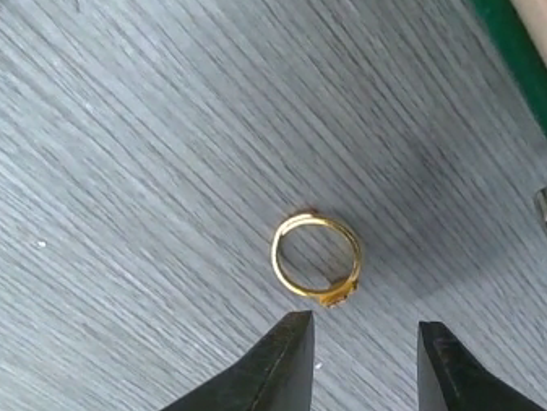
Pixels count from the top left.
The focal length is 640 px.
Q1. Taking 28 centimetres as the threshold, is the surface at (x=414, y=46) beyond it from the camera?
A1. no

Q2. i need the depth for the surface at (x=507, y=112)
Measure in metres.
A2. 0.130 metres

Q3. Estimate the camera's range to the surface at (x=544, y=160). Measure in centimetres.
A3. 13.4 centimetres

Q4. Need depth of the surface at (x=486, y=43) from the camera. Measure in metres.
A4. 0.124 metres

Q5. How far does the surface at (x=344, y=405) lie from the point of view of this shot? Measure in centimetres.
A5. 18.0 centimetres

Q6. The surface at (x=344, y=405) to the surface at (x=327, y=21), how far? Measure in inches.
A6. 4.3 inches

